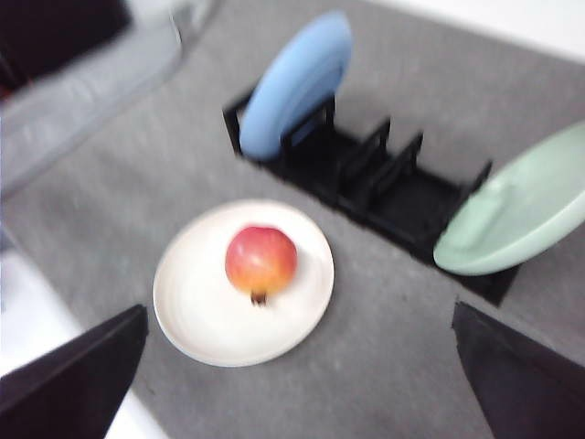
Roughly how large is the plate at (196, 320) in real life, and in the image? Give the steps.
Real size ≈ 20.3 cm
Edge pixels: (154, 283), (333, 283)
Size in the image = 333 − 154 = 179 px
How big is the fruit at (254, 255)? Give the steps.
Real size ≈ 8.0 cm
Edge pixels: (232, 237), (289, 285)
Size in the image = √((289 − 232)² + (285 − 237)²) = 75 px
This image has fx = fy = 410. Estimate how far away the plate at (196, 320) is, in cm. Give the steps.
Distance from the camera = focal length × real size ÷ size in the image = 410 × 20.3 ÷ 179 = 46.5 cm
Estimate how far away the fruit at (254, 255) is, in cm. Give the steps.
Distance from the camera = focal length × real size ÷ size in the image = 410 × 8.0 ÷ 75 = 43.7 cm
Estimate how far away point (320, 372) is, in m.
0.411
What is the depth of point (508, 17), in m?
0.722
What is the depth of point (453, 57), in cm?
72.9
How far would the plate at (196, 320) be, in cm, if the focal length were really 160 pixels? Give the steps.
Distance from the camera = focal length × real size ÷ size in the image = 160 × 20.3 ÷ 179 = 18.1 cm
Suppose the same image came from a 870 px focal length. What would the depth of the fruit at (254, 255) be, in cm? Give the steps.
Distance from the camera = focal length × real size ÷ size in the image = 870 × 8.0 ÷ 75 = 92.8 cm
